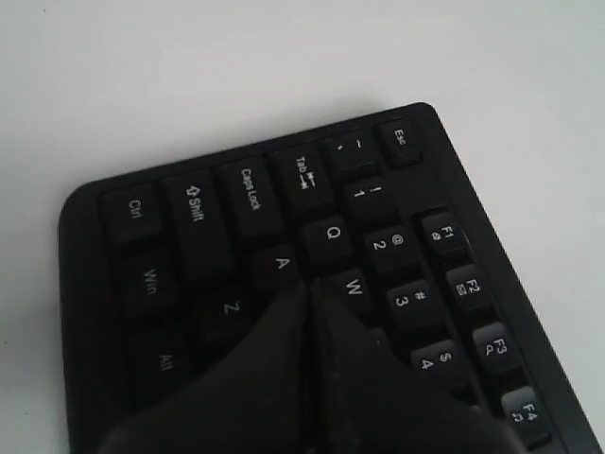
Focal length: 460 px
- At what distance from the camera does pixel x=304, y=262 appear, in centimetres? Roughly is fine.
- 15 cm
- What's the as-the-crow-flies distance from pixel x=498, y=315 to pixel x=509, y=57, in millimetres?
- 126 mm
